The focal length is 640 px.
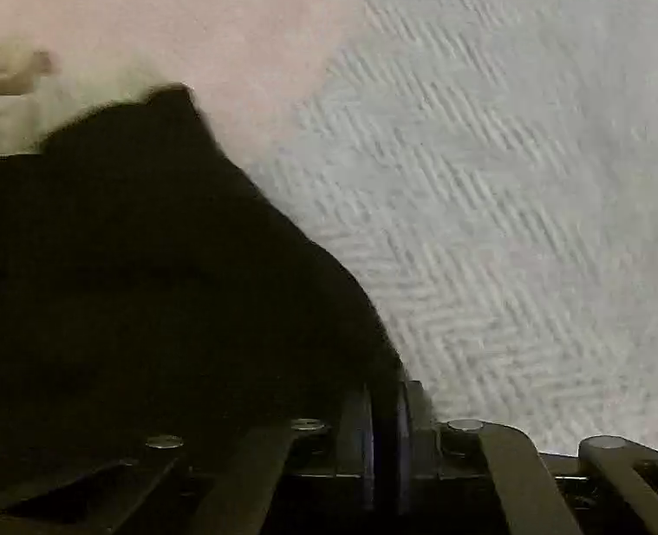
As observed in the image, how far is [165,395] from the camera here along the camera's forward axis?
0.15m

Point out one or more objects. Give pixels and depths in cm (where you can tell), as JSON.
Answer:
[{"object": "cream cloth", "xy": [1, 110]}, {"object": "pale herringbone weave", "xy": [599, 205], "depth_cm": 17.1}]

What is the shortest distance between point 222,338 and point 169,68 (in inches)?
5.04

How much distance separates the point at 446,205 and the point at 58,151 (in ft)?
0.40

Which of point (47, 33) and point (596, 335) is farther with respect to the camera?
point (47, 33)

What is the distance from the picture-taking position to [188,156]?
7.09 inches

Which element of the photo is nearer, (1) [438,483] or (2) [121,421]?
(1) [438,483]

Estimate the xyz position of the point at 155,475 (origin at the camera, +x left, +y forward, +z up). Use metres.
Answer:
(0.023, 0.079, -0.027)

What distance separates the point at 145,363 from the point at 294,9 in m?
0.15

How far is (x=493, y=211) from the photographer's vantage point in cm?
17.9

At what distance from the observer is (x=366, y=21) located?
0.728 ft

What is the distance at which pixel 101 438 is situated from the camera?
0.15 m

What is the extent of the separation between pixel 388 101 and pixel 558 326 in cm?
9.1

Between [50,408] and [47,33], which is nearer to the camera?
[50,408]

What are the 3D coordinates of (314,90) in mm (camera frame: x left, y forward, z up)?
(5, 214, 60)

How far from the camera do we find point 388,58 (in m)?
0.21

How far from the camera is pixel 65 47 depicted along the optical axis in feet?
0.84

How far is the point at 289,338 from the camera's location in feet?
0.50
